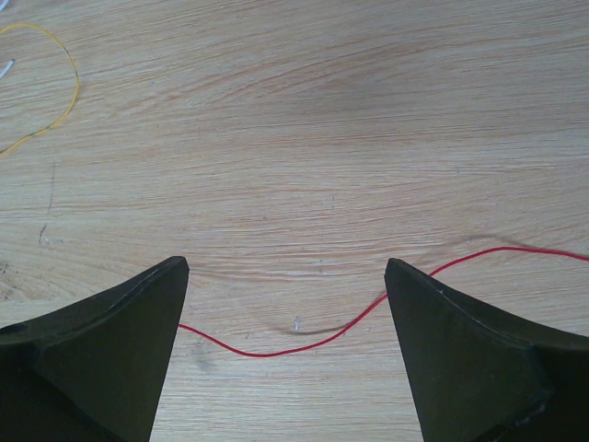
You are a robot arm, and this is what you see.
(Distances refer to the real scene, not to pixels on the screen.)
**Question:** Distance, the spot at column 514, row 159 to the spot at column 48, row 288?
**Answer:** 32.9cm

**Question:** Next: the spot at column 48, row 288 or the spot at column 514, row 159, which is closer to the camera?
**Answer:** the spot at column 514, row 159

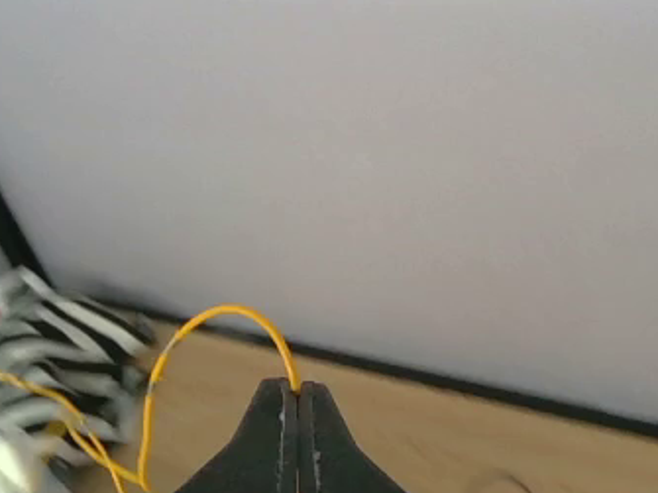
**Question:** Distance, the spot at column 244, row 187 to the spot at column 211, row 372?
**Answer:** 23.5cm

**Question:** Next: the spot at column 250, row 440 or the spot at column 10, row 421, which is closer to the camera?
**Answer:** the spot at column 250, row 440

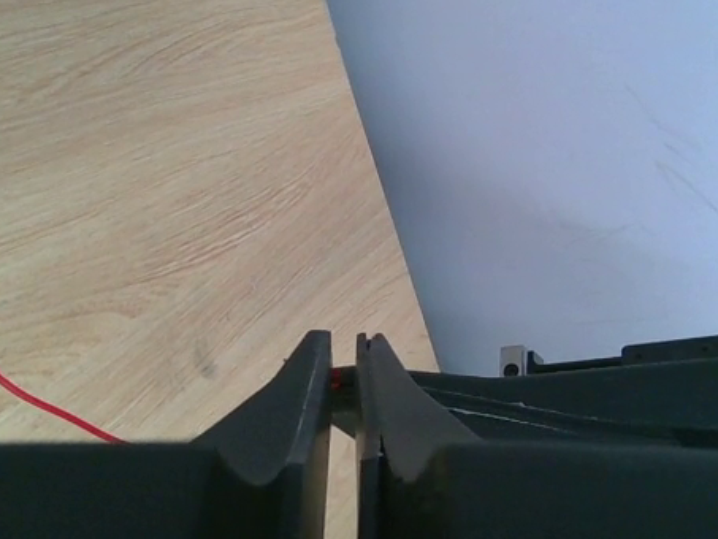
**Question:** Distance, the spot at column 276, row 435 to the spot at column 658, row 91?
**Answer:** 57.3cm

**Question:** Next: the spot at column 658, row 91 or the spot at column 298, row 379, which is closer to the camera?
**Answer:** the spot at column 298, row 379

